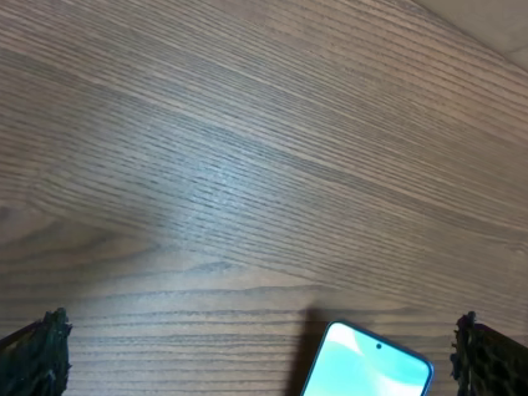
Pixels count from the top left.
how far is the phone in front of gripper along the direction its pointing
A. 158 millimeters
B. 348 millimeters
A

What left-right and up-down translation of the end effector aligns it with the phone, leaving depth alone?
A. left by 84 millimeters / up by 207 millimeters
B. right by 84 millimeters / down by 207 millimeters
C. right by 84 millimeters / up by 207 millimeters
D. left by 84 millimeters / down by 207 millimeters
B

